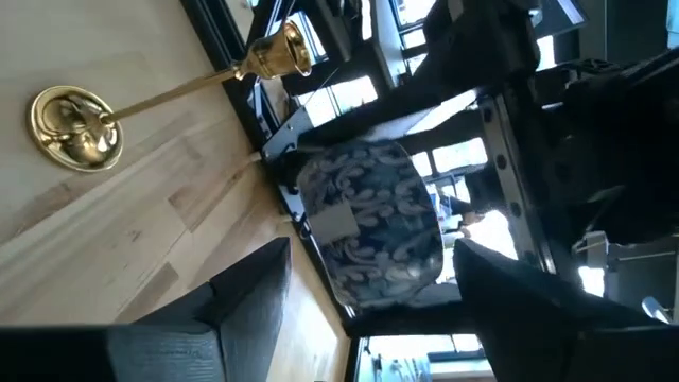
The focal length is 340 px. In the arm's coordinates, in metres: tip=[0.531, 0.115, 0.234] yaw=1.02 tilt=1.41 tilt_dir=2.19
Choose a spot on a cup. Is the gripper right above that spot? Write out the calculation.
Cup: at (371, 224)
Spot straight below the gripper: (380, 250)
Error right in the image ≈ -0.011 m
Error up in the image ≈ 0.001 m
Image right, in the arm's axes = (cos(yaw), sin(yaw)) = (cos(1.02), sin(1.02)) = (0.523, 0.852)
Image up, in the arm's axes = (-sin(yaw), cos(yaw)) = (-0.852, 0.523)
Move = error right × image right + error up × image up = -0.011 × (0.523, 0.852) + 0.001 × (-0.852, 0.523) = (-0.007, -0.009) m
Goal = tip + move = (0.531, 0.115) + (-0.007, -0.009) = (0.524, 0.106) m
Length of the move = √((-0.007)² + (-0.009)²) = 0.011 m
Lined up (within 0.02 m)? 0.011 < 0.02, so yes
